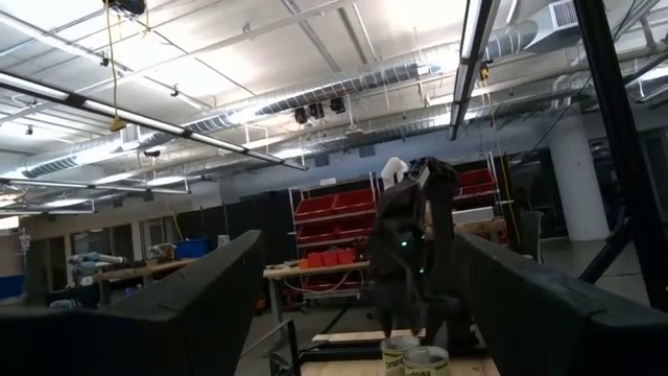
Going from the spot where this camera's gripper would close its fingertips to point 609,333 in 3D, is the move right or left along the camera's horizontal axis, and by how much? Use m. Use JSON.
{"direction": "right", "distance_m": 0.035}

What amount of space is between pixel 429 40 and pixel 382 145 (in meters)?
1.94

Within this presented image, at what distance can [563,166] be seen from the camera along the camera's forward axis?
4.71m

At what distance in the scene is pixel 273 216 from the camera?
4578 millimetres

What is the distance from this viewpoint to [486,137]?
5.04 meters

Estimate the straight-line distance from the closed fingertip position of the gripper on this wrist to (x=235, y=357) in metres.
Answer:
0.05

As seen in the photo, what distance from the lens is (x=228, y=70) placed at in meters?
3.72

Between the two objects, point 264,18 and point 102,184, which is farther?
point 102,184

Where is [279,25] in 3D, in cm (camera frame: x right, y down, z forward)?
(-52.3, -151.3, 307.0)

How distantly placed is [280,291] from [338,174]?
212.8 cm

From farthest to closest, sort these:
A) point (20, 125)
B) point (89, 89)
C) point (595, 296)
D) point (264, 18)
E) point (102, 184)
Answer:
1. point (102, 184)
2. point (20, 125)
3. point (89, 89)
4. point (264, 18)
5. point (595, 296)

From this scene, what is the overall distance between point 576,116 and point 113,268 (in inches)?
250.87

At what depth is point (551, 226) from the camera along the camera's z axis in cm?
465.3

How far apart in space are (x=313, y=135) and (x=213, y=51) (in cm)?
215.2

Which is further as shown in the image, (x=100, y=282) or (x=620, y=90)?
(x=100, y=282)

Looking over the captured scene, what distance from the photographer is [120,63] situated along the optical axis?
333.0 centimetres

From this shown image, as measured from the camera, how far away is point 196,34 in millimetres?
3146

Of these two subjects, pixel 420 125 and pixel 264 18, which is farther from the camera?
pixel 420 125

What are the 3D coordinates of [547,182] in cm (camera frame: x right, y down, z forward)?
(298.4, -12.9, 474.3)

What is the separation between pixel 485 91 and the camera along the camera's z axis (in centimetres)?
440.9

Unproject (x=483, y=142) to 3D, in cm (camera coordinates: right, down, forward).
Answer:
(220.5, -73.0, 504.0)

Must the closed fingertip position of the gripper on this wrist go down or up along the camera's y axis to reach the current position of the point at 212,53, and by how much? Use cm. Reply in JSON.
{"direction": "up", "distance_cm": 141.9}

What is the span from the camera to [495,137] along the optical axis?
5.01 metres

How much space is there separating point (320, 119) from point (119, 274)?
10.678 feet

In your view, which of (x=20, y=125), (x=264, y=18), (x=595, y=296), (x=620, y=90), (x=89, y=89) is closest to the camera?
(x=595, y=296)

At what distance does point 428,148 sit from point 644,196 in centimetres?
472.2

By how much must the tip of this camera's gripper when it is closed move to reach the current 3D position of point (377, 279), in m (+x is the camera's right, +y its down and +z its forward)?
(0.057, 0.125, 0.445)
